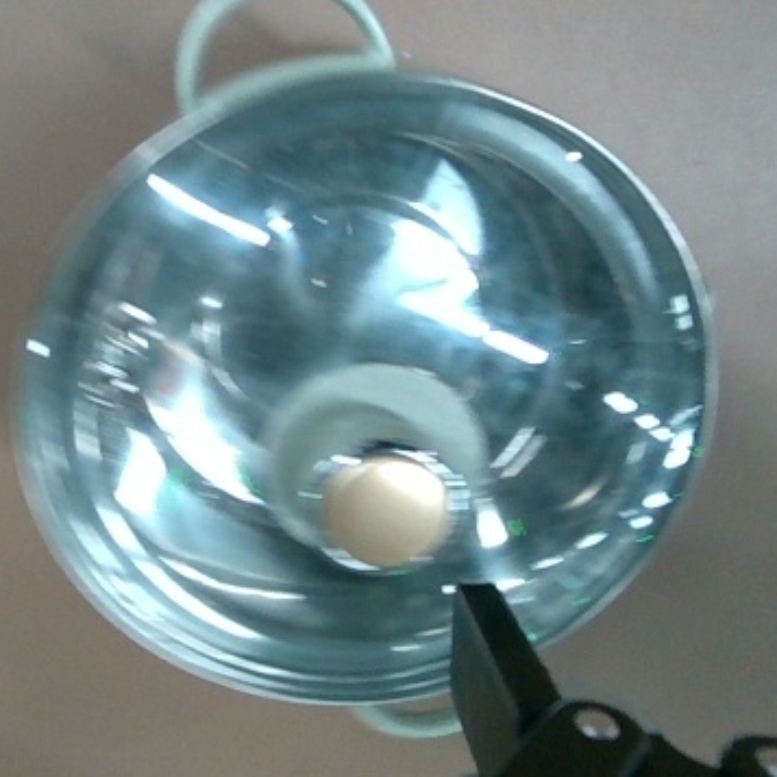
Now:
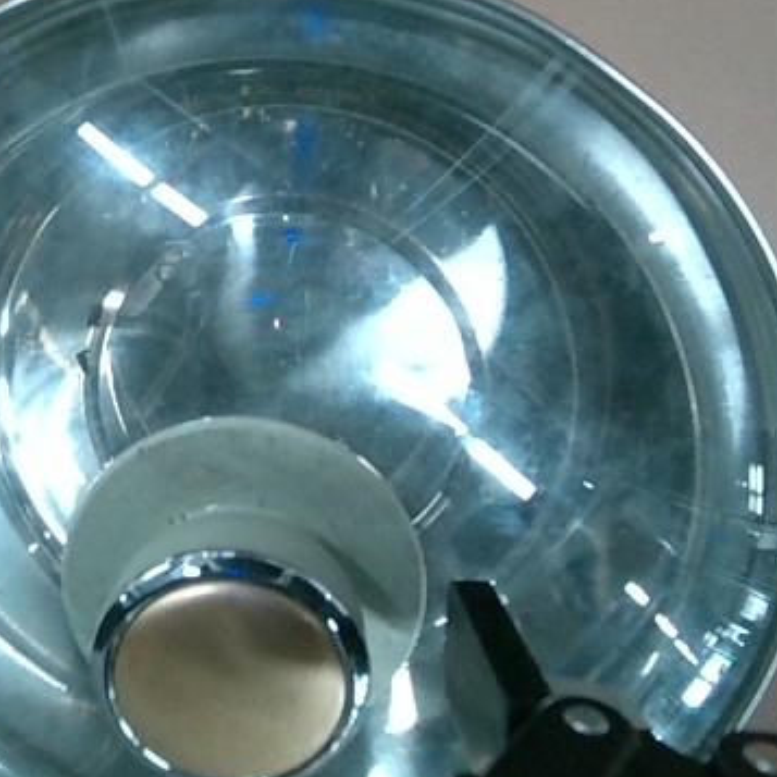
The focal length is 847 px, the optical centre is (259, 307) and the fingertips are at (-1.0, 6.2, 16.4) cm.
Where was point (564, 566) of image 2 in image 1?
[568, 402]
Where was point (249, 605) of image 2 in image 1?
[384, 472]
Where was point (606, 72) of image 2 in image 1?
[488, 95]
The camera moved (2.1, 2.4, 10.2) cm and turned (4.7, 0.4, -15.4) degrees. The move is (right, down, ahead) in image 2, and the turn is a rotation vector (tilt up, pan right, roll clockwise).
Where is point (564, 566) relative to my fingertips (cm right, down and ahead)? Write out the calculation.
In image 1: (568, 402)
Lens distortion: small
Corrected for the turn = (568, 402) rotated by (-4.7, -0.4, 15.4) degrees = (520, 552)
Parallax in x = 520 - 564 = -44 px
Pixels from centre = 520 - 259 = 261 px
Depth = (focal length · move right - pixels from centre · move ahead) / parallax = (847 · 2.1 - 261 · 10.2) / (-44) = (1778.7 - 2662.2) / (-44) = -883.5 / (-44) = 20.1 cm
Right of the camera = (x - centre x) · depth / focal length = (564 - 259) · 20.1 / 847 = 7.2 cm
Down from the camera = (y - centre y) · depth / focal length = (566 - 307) · 20.1 / 847 = 6.1 cm
Offset = (right, down, depth) - fingertips = (7.2, 6.1, 20.1) - (-1.0, 6.2, 16.4) = (8.2, -0.1, 3.7) cm
Would closing now pinch that exact spot? no
